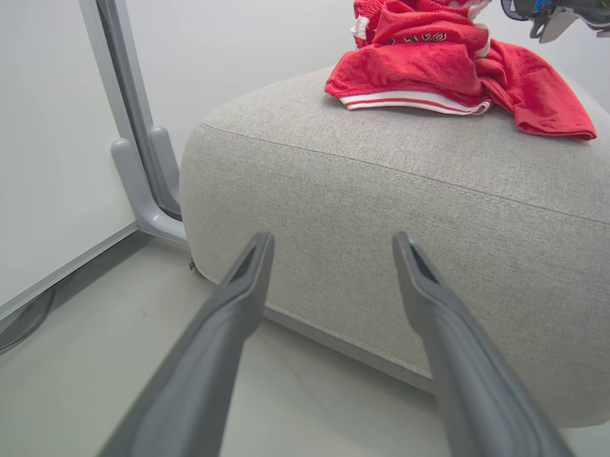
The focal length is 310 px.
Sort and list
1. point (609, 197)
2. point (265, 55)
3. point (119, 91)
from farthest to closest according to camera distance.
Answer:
point (265, 55)
point (119, 91)
point (609, 197)

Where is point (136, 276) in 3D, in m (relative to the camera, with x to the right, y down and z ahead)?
(-0.324, 0.093, 0.641)

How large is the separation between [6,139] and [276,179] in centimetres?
39.2

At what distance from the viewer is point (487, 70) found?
0.980 feet

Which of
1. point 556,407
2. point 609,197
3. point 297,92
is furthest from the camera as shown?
point 297,92

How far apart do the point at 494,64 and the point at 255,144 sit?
0.267 meters

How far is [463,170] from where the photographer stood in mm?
246

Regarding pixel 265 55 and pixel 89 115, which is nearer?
pixel 89 115

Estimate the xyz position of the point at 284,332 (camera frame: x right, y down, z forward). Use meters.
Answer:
(-0.032, 0.172, 0.526)

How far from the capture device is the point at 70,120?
49.6 cm

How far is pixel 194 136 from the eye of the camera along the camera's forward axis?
38.8 cm

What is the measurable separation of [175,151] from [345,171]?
0.518 meters

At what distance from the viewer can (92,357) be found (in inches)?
19.91

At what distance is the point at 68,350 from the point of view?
0.514m

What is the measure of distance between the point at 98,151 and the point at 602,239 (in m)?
0.676

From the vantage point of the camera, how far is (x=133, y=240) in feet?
2.387

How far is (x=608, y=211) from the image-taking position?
0.201 metres

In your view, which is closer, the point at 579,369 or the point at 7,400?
the point at 579,369

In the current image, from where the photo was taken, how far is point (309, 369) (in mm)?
474

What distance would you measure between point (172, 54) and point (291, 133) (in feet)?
1.443

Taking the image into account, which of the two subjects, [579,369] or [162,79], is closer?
[579,369]

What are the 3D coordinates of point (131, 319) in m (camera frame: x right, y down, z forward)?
(-0.292, 0.155, 0.561)

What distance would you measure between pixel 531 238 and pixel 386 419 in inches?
12.75
